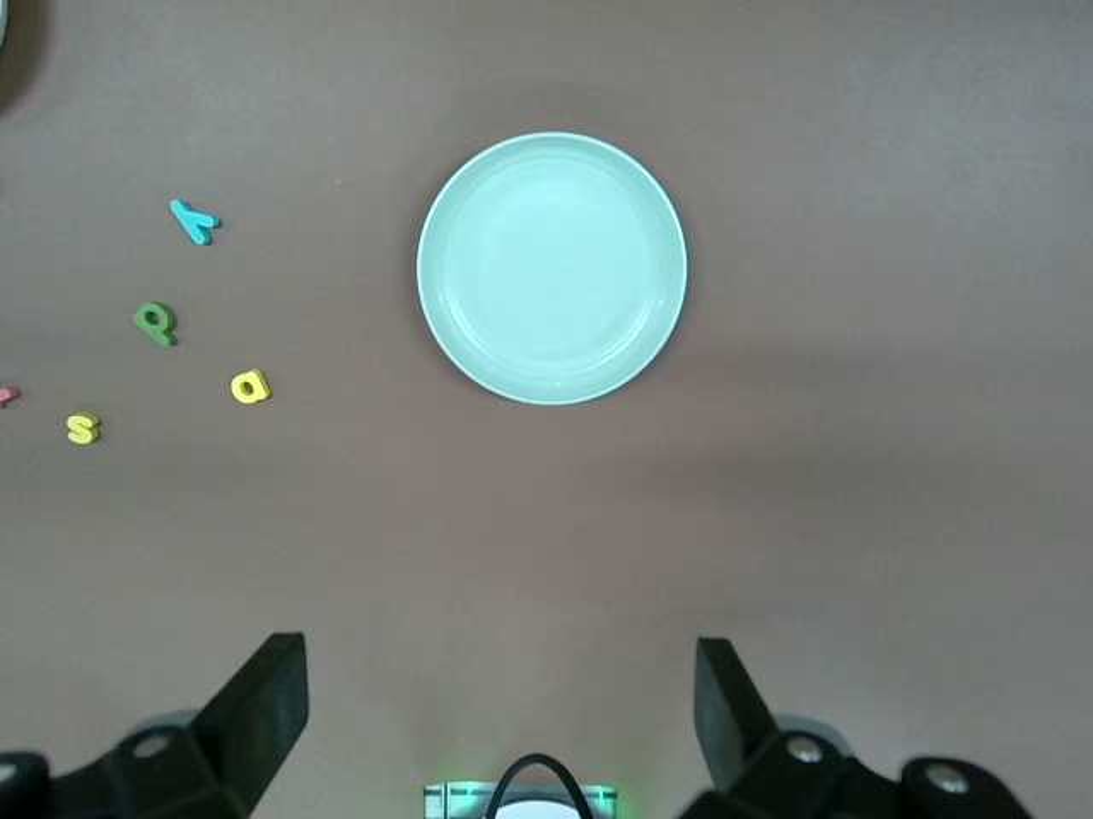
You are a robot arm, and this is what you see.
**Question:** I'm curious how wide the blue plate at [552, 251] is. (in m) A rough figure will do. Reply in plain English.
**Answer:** The blue plate at [552, 251]: about 0.20 m.

